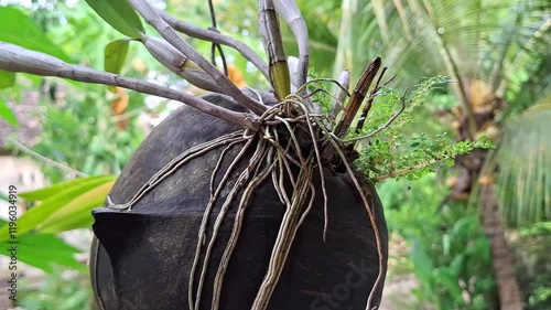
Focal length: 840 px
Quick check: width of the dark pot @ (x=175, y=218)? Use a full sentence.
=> The estimated width of the dark pot @ (x=175, y=218) is 170mm.
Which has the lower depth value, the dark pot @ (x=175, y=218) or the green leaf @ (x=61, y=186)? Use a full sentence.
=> Of the dark pot @ (x=175, y=218) and the green leaf @ (x=61, y=186), the shallower in depth is the dark pot.
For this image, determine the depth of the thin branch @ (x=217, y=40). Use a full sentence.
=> Seen from the camera, the thin branch @ (x=217, y=40) lies at a depth of 589mm.
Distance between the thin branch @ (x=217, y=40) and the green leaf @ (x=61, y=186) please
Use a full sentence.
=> The straight-line distance between the thin branch @ (x=217, y=40) and the green leaf @ (x=61, y=186) is 203mm.
